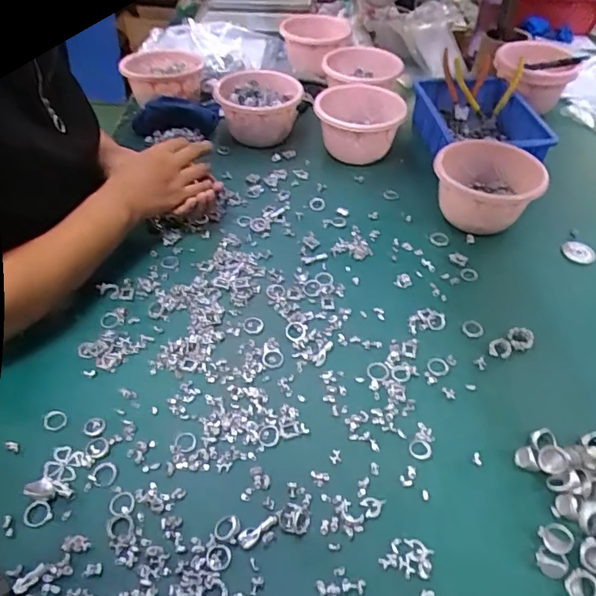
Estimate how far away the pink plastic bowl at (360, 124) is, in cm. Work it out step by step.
Endpoints: (313, 109), (407, 109)
True size ≈ 16.0 cm
Apparent size = 407 - 313 = 94 px
Focal length ≈ 500 px
Depth = focal length * true size / apparent size = 500 * 16.0 / 94 = 85.1 cm
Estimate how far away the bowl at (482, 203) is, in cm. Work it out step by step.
Endpoints: (437, 186), (548, 186)
True size ≈ 16.2 cm
Apparent size = 548 - 437 = 111 px
Depth = focal length * true size / apparent size = 500 * 16.2 / 111 = 73.0 cm
